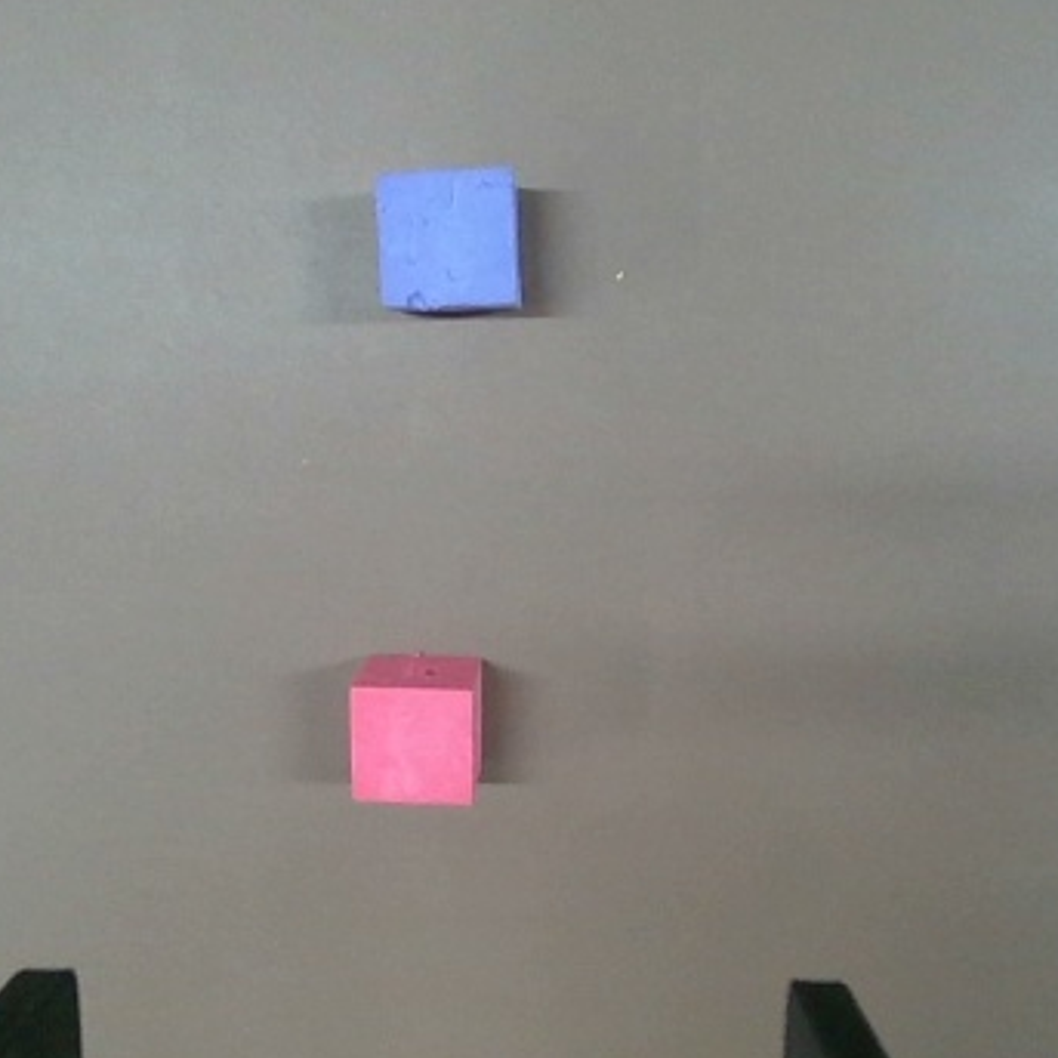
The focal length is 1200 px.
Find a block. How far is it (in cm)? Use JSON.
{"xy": [414, 704], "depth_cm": 58.0}
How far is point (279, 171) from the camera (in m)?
0.59
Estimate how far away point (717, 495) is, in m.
0.61
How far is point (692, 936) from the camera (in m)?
0.66
